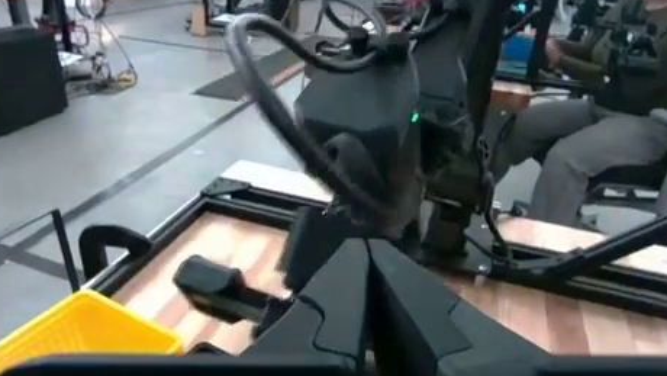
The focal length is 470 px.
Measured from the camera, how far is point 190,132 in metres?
2.859

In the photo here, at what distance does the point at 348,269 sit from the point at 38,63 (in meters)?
3.280

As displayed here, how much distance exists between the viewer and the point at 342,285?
79 mm

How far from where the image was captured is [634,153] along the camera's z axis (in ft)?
4.283

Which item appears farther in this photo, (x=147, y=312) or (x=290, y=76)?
(x=290, y=76)

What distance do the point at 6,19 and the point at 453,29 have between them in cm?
355.9

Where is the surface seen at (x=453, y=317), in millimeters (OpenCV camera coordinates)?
(17, 19, 68)

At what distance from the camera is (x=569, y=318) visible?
56.3 centimetres

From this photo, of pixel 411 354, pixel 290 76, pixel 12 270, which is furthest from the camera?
pixel 290 76

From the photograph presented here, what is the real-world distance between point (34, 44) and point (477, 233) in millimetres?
2960

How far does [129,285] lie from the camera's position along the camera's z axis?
0.561m

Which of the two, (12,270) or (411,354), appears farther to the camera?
(12,270)

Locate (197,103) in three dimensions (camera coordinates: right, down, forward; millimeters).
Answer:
(-949, -590, 3273)

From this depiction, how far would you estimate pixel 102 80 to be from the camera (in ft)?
11.107

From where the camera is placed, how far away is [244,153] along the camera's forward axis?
267.1 centimetres

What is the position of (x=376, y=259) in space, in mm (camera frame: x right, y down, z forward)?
(8, 14, 92)

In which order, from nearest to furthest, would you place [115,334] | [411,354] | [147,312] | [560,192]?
[411,354] < [115,334] < [147,312] < [560,192]

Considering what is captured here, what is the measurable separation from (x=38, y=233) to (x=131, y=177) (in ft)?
1.736

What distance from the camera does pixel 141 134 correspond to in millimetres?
2795

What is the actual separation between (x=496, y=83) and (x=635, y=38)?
0.383m

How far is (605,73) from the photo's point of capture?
52.73 inches

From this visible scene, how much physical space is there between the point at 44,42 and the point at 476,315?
332.9 centimetres

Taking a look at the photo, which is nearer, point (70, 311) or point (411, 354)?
point (411, 354)
